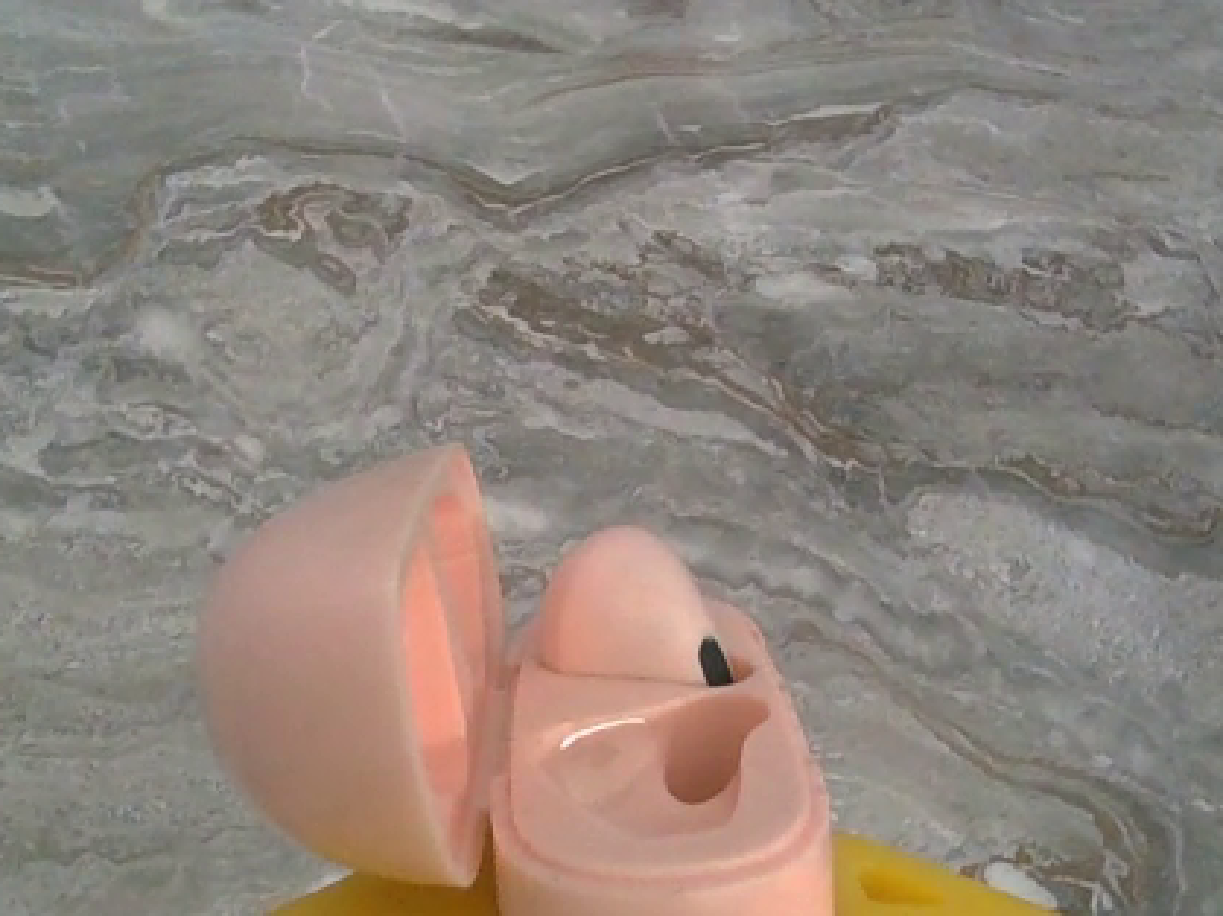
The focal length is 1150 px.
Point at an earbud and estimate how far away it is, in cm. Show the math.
Location: (623, 605)
Edges: (543, 596), (703, 608)
Apparent size = sqrt((703 - 543)**2 + (608 - 596)**2) = 160 px
Physical size ~ 1.2 cm
Distance from the camera = focal length * physical size / apparent size = 1150 * 1.2 / 160 = 8.6 cm
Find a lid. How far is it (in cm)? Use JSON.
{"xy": [351, 631], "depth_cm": 6.5}
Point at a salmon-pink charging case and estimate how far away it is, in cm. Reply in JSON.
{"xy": [649, 794], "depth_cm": 7.1}
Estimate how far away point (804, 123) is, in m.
0.48
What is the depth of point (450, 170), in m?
0.41
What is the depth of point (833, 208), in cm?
45.7
